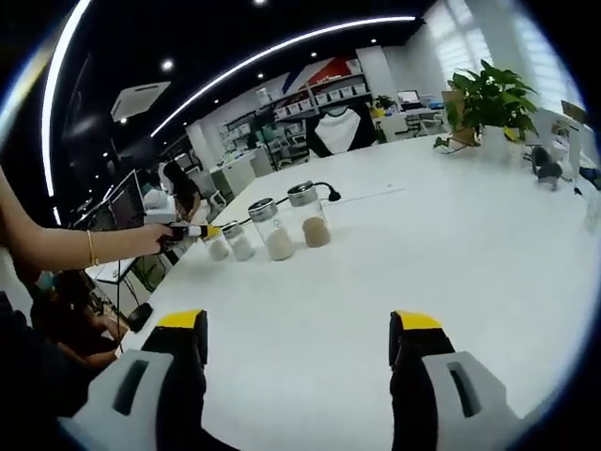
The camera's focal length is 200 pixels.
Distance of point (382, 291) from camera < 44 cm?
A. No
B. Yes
B

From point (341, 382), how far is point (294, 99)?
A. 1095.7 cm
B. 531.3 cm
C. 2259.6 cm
B

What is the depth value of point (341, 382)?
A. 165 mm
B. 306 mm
A

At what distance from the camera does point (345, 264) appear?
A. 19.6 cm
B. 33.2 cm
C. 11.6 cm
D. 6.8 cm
B

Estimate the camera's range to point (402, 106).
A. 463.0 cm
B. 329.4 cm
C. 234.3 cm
C

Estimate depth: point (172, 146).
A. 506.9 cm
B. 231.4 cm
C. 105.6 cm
A

